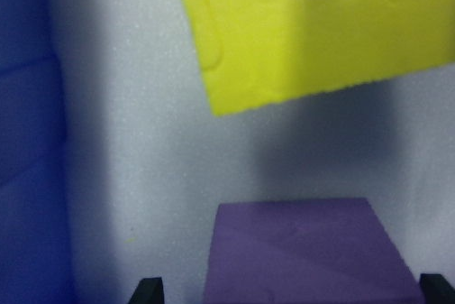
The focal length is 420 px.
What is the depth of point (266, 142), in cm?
15.6
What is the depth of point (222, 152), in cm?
15.7
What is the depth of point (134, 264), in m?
0.173
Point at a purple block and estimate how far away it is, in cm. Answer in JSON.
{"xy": [312, 271], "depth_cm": 12.2}
